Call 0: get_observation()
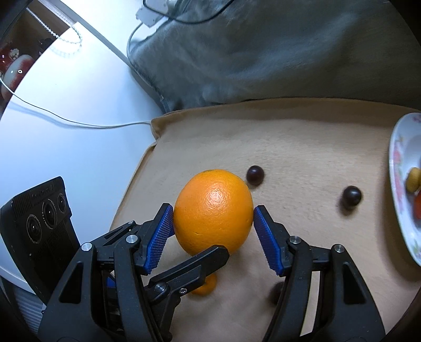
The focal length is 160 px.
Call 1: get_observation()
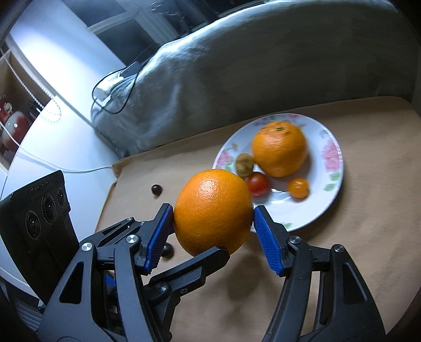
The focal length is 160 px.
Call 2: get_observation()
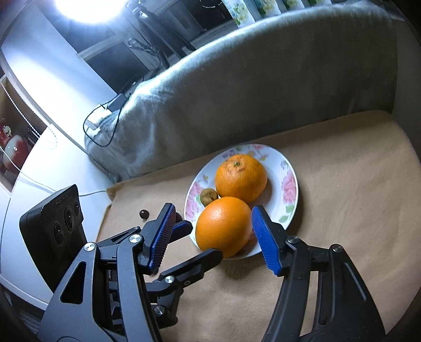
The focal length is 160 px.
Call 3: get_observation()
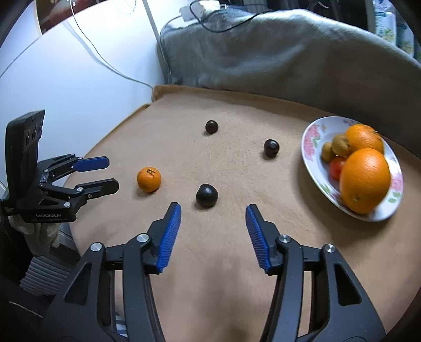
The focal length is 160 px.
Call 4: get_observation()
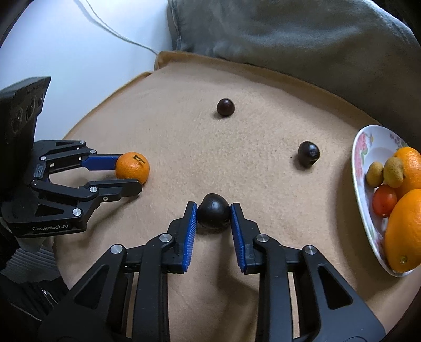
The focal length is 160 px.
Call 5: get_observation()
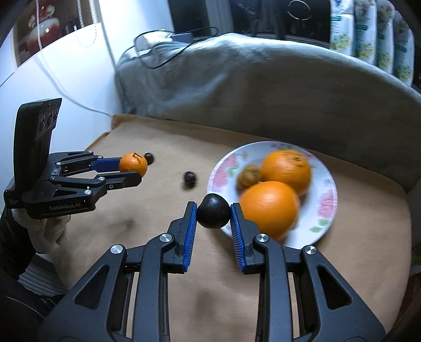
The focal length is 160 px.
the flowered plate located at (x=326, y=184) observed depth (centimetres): 18.5
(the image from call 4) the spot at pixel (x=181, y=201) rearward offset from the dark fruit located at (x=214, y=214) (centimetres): 3.4
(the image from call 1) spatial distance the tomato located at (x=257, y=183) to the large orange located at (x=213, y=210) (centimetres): 10.8
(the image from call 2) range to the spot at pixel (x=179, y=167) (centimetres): 36.2
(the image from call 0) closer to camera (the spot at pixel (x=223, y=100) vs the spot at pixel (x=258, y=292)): spot at pixel (x=258, y=292)
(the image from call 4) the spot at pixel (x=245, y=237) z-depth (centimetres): 7.9
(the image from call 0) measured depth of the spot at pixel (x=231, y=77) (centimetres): 20.3
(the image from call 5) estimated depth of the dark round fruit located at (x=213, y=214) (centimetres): 11.1
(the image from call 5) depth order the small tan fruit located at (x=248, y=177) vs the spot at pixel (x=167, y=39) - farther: spot at pixel (x=167, y=39)
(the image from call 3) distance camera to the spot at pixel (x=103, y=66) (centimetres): 28.9
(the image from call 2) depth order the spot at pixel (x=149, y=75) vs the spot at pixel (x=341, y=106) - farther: spot at pixel (x=149, y=75)
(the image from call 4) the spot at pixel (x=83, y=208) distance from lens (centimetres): 9.0
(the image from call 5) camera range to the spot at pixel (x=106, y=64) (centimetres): 36.0
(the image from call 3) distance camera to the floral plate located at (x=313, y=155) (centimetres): 18.1
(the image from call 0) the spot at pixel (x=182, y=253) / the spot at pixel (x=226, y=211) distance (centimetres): 14.0
